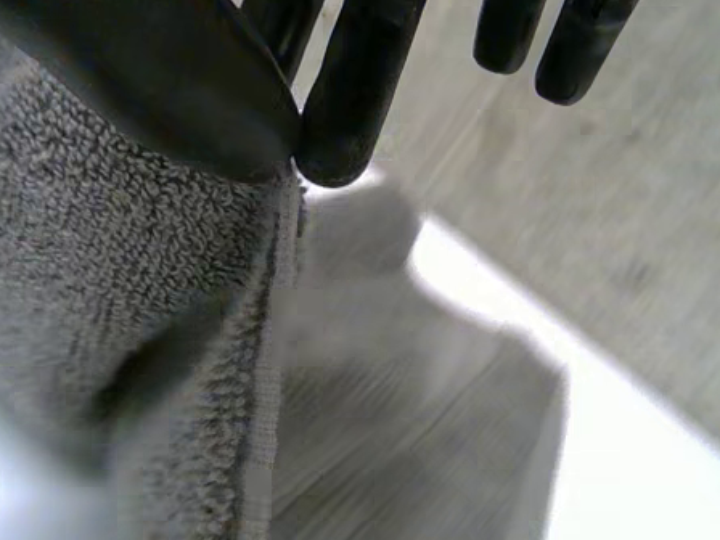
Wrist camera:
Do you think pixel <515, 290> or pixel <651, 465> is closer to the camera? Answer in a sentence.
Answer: That would be pixel <651, 465>.
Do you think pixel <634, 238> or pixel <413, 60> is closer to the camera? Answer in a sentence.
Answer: That would be pixel <634, 238>.
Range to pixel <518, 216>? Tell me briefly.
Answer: Estimated at 614 mm.
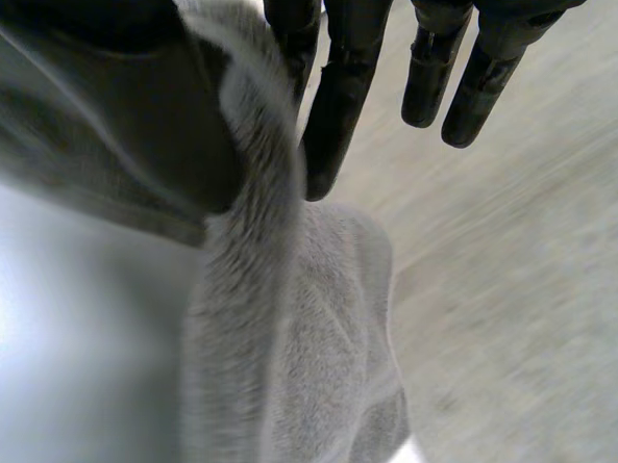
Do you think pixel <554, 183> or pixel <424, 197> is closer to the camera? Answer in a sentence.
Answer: That would be pixel <554, 183>.
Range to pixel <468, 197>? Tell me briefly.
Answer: Estimated at 646 mm.
